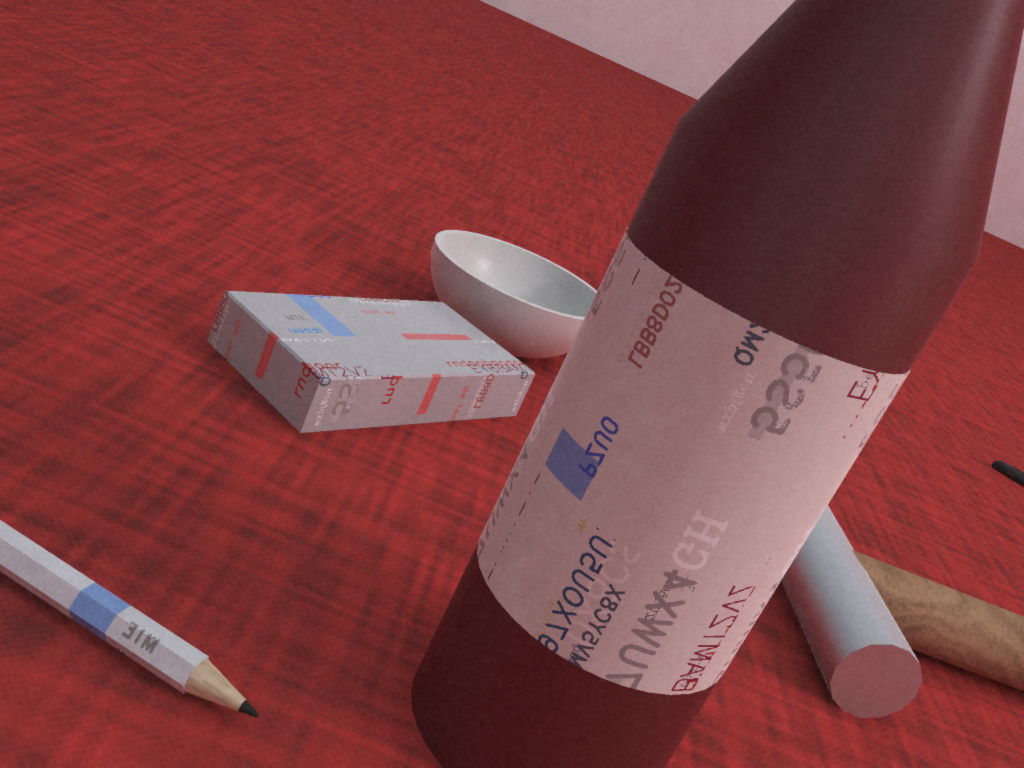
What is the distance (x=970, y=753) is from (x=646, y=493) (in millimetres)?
196

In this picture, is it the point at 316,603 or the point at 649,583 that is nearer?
the point at 649,583

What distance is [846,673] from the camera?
299 millimetres

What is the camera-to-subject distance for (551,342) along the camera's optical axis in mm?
440

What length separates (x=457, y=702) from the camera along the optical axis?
8.42 inches

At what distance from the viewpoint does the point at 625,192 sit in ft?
3.352

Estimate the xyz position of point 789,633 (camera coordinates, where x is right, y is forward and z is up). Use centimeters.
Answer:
(9.0, 33.4, -8.1)

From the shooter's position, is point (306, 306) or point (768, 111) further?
point (306, 306)

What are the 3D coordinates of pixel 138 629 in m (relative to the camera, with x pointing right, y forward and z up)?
(-0.075, 0.205, -0.049)

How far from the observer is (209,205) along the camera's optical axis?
475 millimetres

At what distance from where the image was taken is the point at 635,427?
0.184m

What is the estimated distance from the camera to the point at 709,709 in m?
0.276

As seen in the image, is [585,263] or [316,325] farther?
[585,263]

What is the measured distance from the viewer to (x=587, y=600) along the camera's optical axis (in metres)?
0.194

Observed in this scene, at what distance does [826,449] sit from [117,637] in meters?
0.142

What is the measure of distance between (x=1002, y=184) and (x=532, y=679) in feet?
12.435

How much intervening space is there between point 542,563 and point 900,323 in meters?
0.079
